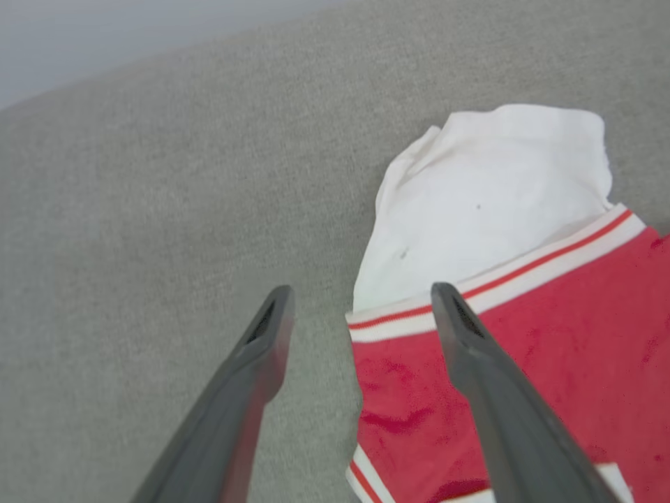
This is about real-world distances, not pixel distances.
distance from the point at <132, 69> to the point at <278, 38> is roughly 0.103 meters
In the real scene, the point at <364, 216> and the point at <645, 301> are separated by 0.151 meters, point to point.
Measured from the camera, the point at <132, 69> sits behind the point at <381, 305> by 0.054 meters.
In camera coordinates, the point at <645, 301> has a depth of 0.156 meters.
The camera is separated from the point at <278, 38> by 0.218 meters.
